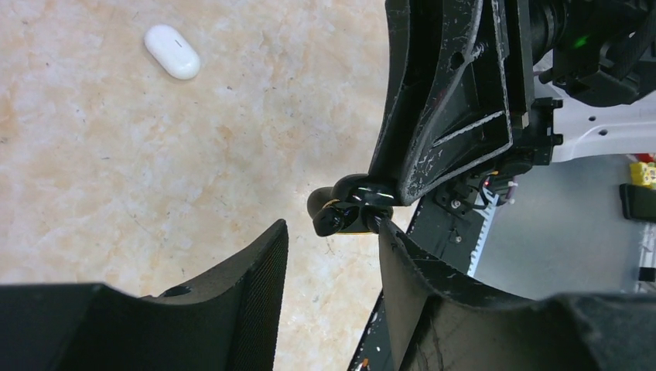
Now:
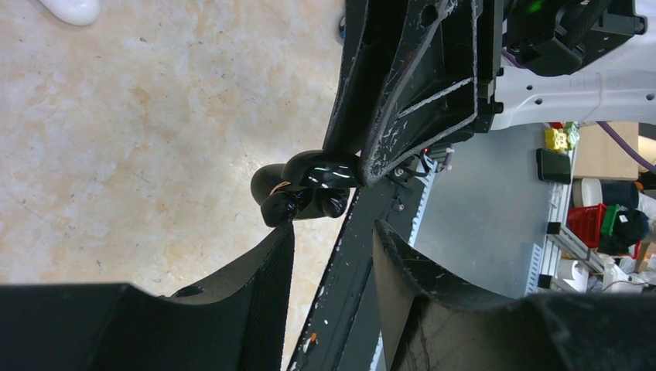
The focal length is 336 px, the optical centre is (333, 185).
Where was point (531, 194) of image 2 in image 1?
[616, 234]
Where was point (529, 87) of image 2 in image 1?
[592, 118]
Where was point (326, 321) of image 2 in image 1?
[379, 348]
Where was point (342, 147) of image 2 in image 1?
[385, 172]
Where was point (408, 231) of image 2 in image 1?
[466, 264]
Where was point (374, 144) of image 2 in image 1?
[410, 168]
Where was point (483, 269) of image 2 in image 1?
hidden
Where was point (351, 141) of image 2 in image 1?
[393, 167]
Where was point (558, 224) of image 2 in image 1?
[652, 270]
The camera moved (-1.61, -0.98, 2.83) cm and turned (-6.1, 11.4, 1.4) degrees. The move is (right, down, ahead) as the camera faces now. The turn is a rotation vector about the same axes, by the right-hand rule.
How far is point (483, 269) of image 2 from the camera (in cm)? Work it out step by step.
In image 1: hidden, so can't triangulate
Depth by eye ≈ 61.2 cm
